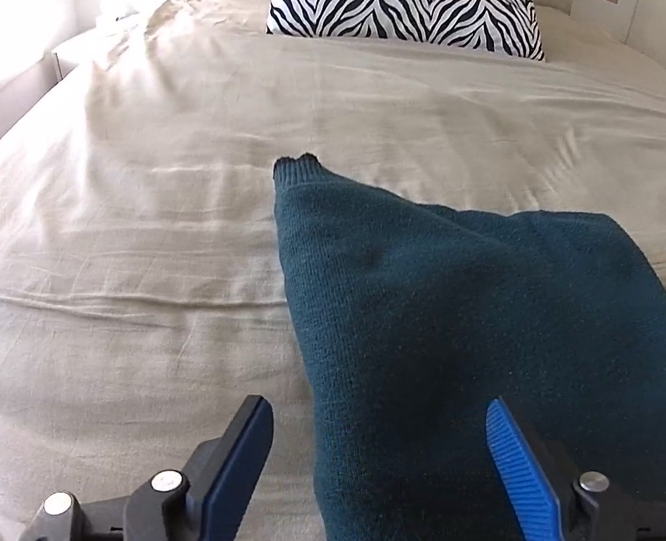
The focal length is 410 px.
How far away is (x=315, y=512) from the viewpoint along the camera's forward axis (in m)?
0.152

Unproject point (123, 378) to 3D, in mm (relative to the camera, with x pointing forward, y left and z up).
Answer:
(195, 115, -56)

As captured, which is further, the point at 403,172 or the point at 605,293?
the point at 403,172

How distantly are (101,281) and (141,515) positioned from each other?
21.7cm

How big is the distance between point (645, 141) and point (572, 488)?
0.617 metres

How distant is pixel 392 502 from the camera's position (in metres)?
0.121

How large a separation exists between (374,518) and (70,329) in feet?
0.683

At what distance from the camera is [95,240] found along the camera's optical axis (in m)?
0.270

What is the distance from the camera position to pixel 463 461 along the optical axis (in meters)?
0.132

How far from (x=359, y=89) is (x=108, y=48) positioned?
696 millimetres

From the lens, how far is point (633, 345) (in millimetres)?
170

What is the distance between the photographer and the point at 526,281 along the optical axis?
194 mm

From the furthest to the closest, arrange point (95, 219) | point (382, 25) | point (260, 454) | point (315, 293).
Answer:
1. point (382, 25)
2. point (95, 219)
3. point (315, 293)
4. point (260, 454)

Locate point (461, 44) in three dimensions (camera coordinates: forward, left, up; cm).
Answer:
(74.9, -26.2, 49.2)

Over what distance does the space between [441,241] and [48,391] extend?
0.238 metres

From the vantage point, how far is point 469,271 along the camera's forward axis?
19.1cm

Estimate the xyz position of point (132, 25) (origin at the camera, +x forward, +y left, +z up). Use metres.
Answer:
(0.922, 0.602, 0.711)

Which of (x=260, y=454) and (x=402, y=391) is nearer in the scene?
(x=260, y=454)

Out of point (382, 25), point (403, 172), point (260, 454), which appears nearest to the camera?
point (260, 454)

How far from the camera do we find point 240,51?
61.4cm

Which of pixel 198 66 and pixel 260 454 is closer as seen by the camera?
pixel 260 454

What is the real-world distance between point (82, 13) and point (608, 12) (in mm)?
2903

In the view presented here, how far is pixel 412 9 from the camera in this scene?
0.712 metres
